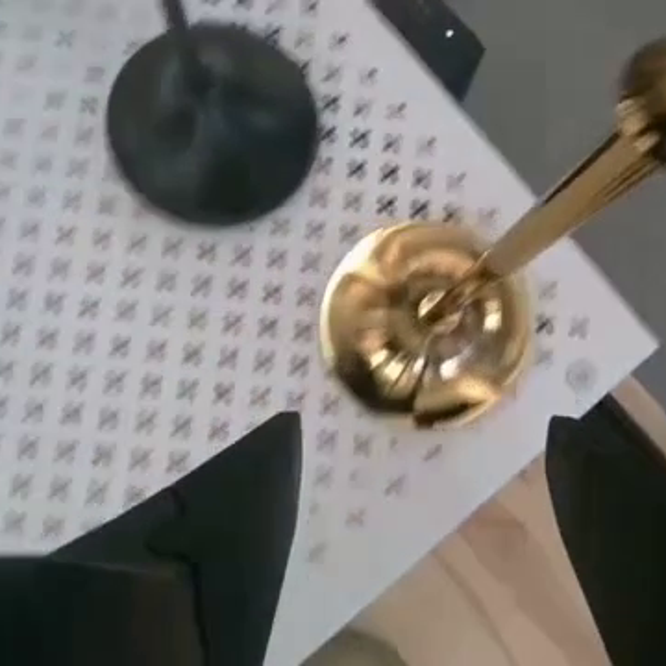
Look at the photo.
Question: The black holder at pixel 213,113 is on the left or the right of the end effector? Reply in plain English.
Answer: To reach the black holder at pixel 213,113, the hand has to go left.

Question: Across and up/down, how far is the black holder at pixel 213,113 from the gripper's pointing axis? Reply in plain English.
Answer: The in-plane displacement from the gripper axis to the black holder at pixel 213,113 amounts to 2.2 in to the left and 2.1 in up.

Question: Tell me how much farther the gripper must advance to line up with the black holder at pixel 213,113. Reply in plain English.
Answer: The remaining forward travel before the fingers are even with the black holder at pixel 213,113 is 3.6 in.

